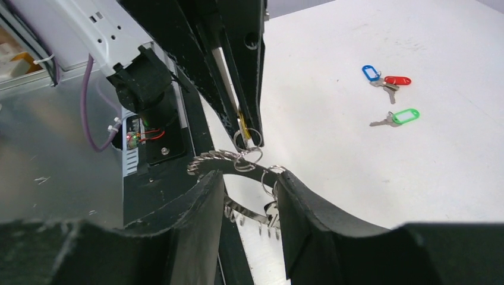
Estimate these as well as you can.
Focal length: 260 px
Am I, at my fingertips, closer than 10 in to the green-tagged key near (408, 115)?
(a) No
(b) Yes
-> (a) No
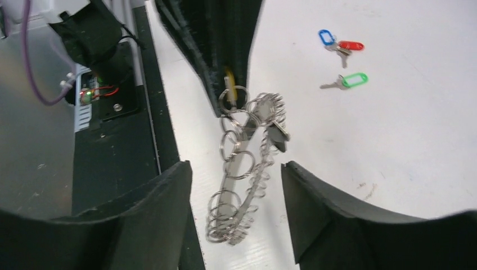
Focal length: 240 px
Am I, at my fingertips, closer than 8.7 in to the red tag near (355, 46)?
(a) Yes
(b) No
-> (b) No
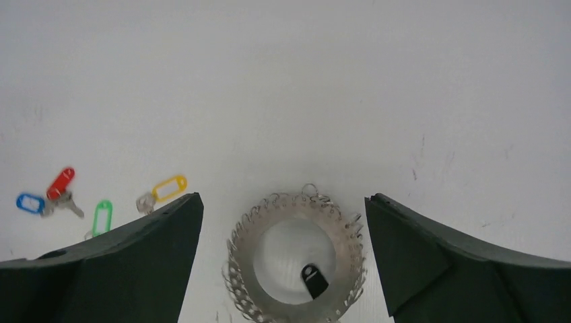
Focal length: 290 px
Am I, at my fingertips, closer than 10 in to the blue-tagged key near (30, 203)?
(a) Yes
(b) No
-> (b) No
